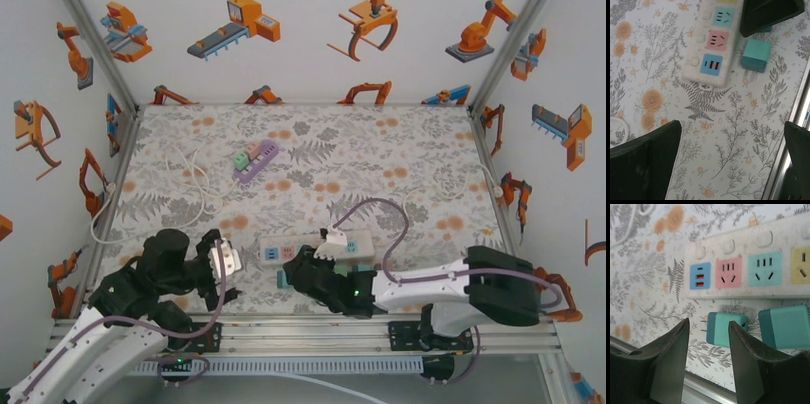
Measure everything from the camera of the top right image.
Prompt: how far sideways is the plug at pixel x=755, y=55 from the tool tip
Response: right 3.7 cm

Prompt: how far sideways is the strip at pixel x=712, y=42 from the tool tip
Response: left 3.3 cm

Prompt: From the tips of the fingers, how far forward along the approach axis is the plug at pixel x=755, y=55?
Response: ~15.0 cm

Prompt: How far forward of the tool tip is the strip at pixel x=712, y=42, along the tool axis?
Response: ~17.8 cm

